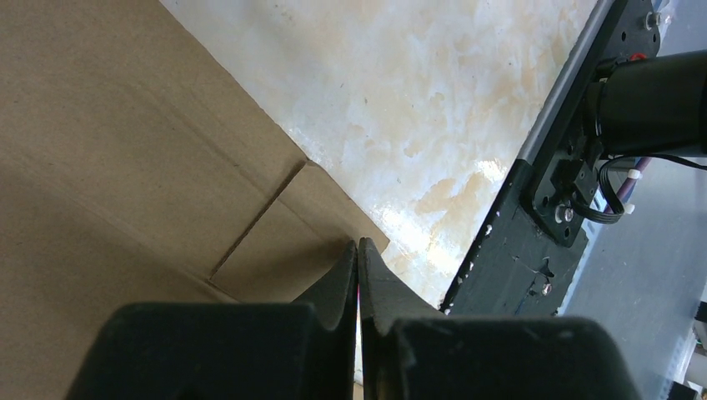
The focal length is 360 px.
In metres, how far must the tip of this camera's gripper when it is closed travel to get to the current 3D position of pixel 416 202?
0.043

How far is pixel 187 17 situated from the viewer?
109 millimetres

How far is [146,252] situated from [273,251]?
43 mm

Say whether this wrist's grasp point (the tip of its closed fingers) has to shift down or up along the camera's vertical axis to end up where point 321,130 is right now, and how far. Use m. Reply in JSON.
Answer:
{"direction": "up", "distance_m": 0.047}

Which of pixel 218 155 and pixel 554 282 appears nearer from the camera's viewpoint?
pixel 218 155

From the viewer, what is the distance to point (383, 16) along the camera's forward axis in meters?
0.150

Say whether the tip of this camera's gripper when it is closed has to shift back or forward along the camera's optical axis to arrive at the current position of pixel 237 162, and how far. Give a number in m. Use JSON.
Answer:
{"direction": "back", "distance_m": 0.024}

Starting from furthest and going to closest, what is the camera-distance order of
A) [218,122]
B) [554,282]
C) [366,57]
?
[554,282] > [366,57] > [218,122]

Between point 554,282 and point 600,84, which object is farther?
point 554,282

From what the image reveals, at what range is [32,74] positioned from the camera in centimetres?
9.3

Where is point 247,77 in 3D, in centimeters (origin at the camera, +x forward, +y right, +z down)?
(12.2, -3.8, -4.2)

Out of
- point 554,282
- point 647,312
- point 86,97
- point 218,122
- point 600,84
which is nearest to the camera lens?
point 86,97

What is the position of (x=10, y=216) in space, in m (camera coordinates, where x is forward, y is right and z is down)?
(0.096, -0.094, 0.004)

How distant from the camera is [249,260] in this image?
135mm

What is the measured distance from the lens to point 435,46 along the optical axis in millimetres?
169

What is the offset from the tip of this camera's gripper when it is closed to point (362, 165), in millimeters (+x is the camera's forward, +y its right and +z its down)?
(6, 1, -34)

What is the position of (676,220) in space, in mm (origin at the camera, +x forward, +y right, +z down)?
(409, 365, 23)

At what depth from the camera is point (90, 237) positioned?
0.348ft

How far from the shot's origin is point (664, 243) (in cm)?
39.5

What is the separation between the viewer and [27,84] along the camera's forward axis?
9.3cm

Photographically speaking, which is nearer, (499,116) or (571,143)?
(499,116)

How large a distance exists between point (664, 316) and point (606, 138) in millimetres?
336

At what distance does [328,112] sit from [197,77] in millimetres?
48

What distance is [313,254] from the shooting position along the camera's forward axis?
0.148 meters

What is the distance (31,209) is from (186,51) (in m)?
0.062

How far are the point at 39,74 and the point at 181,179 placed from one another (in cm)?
4.4

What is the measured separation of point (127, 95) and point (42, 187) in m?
0.034
